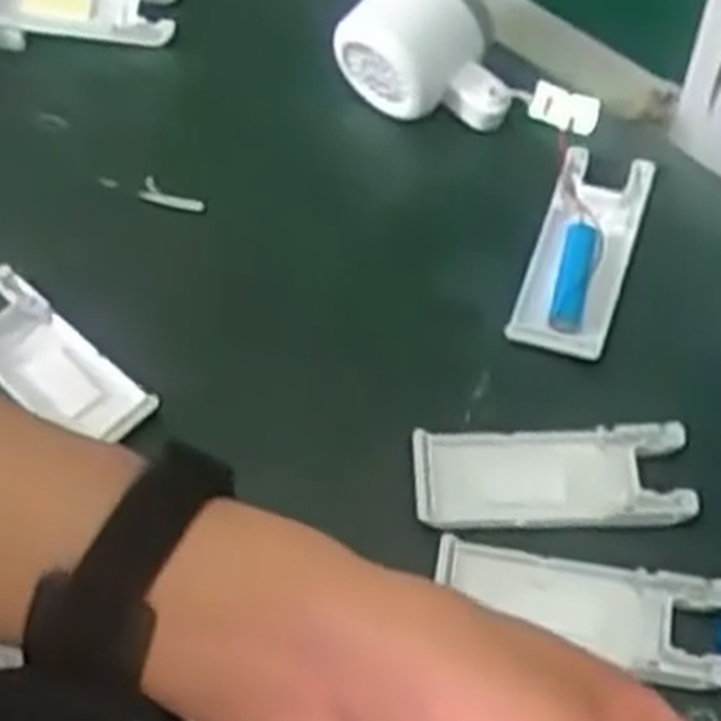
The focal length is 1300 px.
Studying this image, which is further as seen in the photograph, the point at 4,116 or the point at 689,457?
the point at 4,116

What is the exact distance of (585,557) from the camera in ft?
1.671

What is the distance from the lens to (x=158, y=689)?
13.87 inches

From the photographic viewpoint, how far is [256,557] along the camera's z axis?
34.4cm

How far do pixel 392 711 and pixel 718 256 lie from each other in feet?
1.088

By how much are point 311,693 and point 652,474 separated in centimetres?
24.0

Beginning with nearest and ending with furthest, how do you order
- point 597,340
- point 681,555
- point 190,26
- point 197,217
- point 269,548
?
point 269,548
point 681,555
point 597,340
point 197,217
point 190,26

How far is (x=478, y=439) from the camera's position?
0.533 metres

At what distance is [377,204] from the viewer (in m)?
0.630

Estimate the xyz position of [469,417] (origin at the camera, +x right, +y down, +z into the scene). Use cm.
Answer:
(4.5, 2.4, 54.8)

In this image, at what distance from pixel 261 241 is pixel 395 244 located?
64 mm

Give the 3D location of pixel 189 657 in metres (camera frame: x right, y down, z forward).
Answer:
(-0.045, 0.078, 0.343)

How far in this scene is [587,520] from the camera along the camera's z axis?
1.693 ft

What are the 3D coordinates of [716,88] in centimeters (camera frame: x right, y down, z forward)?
(15.1, -11.6, 56.7)

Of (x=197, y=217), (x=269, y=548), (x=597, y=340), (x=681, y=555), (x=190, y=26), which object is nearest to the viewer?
(x=269, y=548)

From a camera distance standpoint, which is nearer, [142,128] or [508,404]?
[508,404]

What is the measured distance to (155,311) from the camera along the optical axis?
62.1cm

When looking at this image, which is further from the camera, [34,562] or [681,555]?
[681,555]

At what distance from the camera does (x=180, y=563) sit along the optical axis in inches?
13.60

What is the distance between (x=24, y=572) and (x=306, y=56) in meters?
0.380

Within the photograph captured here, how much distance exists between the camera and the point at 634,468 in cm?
53.1

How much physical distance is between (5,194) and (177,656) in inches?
14.54
